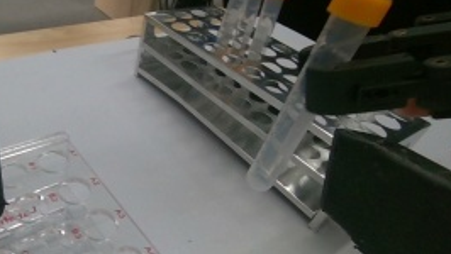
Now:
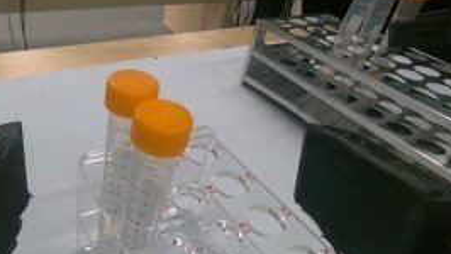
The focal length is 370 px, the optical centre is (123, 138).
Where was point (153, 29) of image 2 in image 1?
[84, 11]
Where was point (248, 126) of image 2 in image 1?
[137, 118]
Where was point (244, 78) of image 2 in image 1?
[138, 70]
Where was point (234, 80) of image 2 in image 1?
[131, 72]
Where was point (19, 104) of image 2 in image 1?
out of view
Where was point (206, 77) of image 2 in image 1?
[103, 69]
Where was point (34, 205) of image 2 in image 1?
out of view
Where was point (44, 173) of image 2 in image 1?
out of view
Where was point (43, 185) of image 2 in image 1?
out of view
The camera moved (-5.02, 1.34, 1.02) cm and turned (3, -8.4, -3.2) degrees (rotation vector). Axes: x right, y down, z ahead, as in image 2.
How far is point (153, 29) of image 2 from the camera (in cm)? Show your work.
Match in image 1: (84, 11)
Lens distortion: small
Corrected for the turn = (84, 11) rotated by (-3, 8.4, 3.2) degrees = (145, 32)
Parallax in x = 145 - 153 = -8 px, too small to triangulate
Depth ≈ 233.0 cm
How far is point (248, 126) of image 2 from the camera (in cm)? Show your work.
Match in image 1: (137, 118)
Lens distortion: small
Corrected for the turn = (137, 118) rotated by (-3, 8.4, 3.2) degrees = (193, 140)
Parallax in x = 193 - 248 = -55 px
Pixels from centre = 193 - 123 = 70 px
Depth = (focal length · move right - pixels from centre · move ahead) / parallax = (370 · (-5.02) - 70 · 1.02) / (-55) = (-1857.4 - 71.4) / (-55) = -1928.8 / (-55) = 35.1 cm
